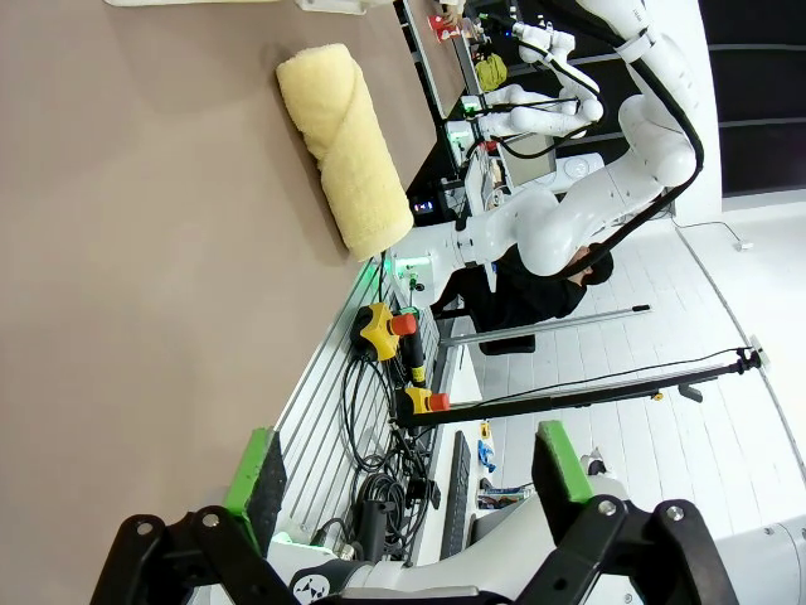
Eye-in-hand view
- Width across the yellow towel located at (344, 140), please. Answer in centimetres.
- 6.9 cm, roughly.
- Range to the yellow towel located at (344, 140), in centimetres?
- 40.8 cm from the camera.
